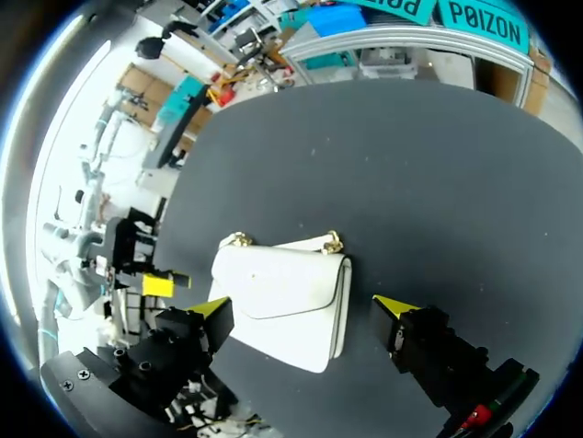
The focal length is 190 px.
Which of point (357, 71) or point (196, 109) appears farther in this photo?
point (357, 71)

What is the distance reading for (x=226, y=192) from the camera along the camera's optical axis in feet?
1.361

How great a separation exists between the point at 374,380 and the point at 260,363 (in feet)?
0.604

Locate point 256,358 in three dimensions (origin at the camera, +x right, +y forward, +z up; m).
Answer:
(-0.063, 0.262, -0.231)

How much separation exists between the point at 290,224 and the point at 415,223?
17.7 centimetres

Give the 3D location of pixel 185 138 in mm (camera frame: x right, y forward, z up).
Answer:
(-1530, 2325, 1159)

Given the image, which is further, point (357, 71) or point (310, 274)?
point (357, 71)

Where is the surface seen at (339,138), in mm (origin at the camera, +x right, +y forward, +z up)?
(76, 289, 131)

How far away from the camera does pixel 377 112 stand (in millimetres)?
263

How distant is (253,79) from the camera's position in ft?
7.241

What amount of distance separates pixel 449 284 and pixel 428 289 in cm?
2.7

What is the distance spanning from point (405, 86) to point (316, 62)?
1.838 m

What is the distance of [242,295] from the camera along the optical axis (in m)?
0.233

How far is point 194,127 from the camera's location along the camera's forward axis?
245.4 cm

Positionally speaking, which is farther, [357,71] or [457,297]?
[357,71]

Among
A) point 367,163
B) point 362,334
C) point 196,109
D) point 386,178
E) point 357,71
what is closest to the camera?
point 362,334

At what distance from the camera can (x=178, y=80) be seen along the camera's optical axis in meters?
2.110

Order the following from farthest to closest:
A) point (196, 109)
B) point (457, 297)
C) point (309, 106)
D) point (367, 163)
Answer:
point (196, 109), point (309, 106), point (367, 163), point (457, 297)

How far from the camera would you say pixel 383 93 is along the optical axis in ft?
0.872

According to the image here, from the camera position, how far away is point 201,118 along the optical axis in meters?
2.498

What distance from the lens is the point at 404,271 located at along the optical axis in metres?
0.188

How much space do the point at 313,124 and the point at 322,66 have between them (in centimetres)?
184.9

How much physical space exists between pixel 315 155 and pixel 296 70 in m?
0.683
